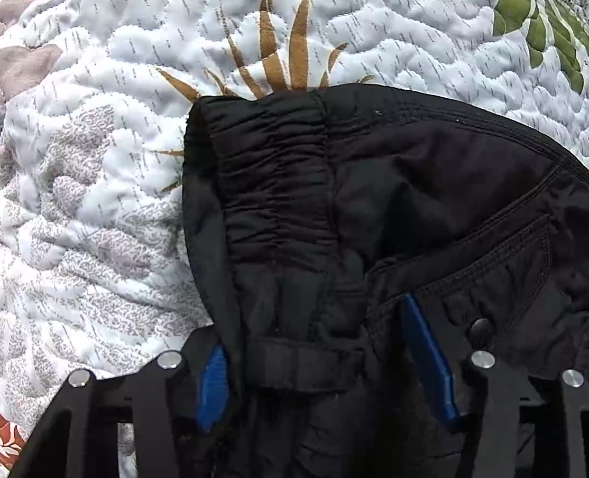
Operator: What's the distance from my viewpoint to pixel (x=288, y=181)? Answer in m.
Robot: Depth: 0.098 meters.
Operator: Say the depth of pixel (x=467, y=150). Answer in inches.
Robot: Somewhere near 4.2 inches.
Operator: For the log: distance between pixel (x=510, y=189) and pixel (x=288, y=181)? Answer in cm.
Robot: Roughly 9.3 centimeters in a straight line.
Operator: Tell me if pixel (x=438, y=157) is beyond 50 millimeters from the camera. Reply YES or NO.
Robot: YES
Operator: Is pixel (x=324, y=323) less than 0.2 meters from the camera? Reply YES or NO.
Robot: YES
